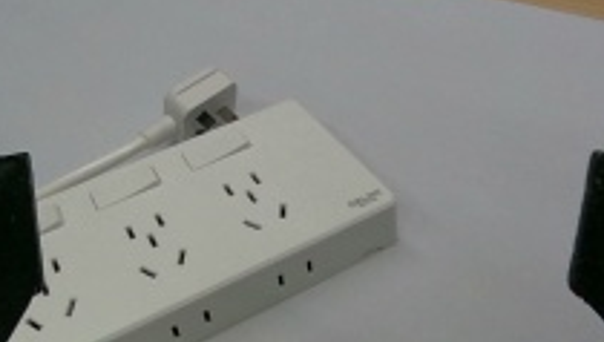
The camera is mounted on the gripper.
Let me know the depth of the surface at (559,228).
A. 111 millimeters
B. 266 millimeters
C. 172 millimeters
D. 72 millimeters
B

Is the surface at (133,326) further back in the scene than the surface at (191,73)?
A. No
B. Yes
A

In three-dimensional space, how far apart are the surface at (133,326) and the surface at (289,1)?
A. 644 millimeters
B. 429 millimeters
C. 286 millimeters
C

